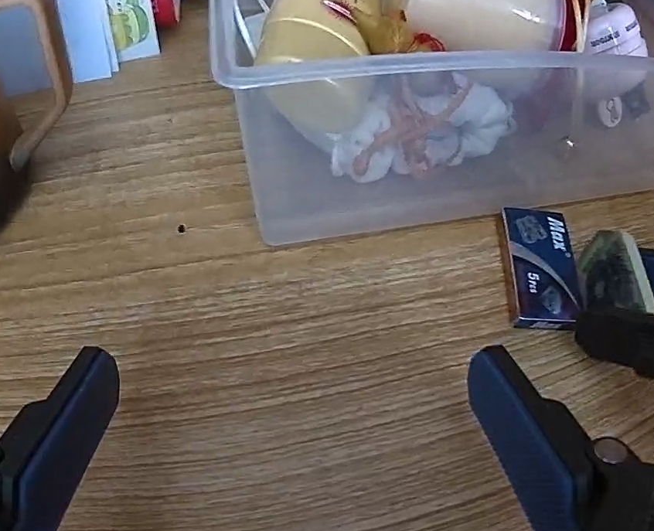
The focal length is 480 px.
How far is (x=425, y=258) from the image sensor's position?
16.5 cm

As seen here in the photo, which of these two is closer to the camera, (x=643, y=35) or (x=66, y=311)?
(x=66, y=311)

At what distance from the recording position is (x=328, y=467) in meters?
0.123

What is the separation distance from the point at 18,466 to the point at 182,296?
92 mm

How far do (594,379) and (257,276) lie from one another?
0.394ft

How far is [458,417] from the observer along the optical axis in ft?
0.433

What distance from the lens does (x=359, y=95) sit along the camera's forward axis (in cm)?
11.2

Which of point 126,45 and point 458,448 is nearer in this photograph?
point 458,448

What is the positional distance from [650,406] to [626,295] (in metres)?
0.042

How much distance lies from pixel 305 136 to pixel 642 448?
14.6cm

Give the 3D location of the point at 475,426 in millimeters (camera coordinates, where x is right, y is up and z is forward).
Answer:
(44, -48, 130)

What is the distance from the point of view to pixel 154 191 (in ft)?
0.580

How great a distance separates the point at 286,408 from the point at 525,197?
116mm

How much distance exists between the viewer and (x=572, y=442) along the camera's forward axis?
0.075m

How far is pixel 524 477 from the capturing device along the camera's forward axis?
3.22 inches

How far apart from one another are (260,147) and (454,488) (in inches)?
4.26

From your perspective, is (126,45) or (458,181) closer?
(458,181)

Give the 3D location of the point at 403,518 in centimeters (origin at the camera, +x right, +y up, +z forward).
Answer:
(2.2, -6.9, 11.5)

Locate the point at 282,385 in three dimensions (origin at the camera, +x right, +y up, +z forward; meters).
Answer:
(-0.013, -0.035, 0.136)

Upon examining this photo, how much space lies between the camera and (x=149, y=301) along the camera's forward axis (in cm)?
14.9

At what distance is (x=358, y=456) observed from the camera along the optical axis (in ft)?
0.410

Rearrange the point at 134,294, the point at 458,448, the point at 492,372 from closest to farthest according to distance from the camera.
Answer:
the point at 492,372 → the point at 458,448 → the point at 134,294

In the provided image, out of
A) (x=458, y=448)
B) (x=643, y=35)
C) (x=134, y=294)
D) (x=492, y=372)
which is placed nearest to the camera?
(x=492, y=372)
